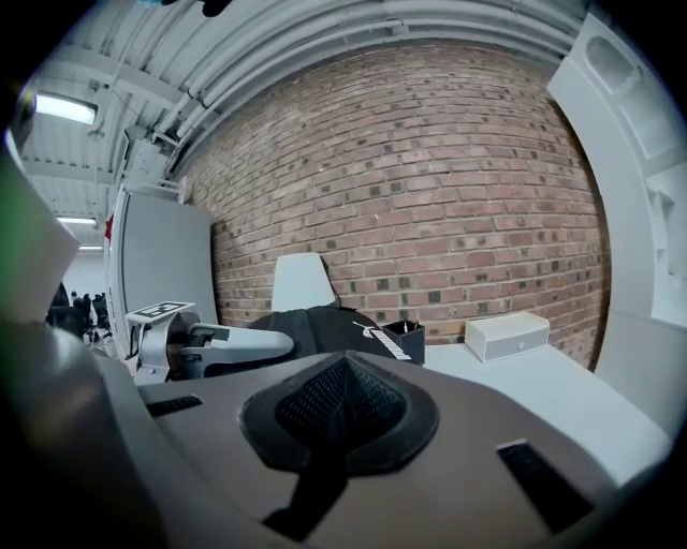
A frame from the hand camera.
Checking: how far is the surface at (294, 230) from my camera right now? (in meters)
0.697
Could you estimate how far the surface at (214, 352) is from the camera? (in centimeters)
12.2
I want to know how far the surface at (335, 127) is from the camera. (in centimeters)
61.8
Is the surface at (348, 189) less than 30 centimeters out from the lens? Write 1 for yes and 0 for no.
0
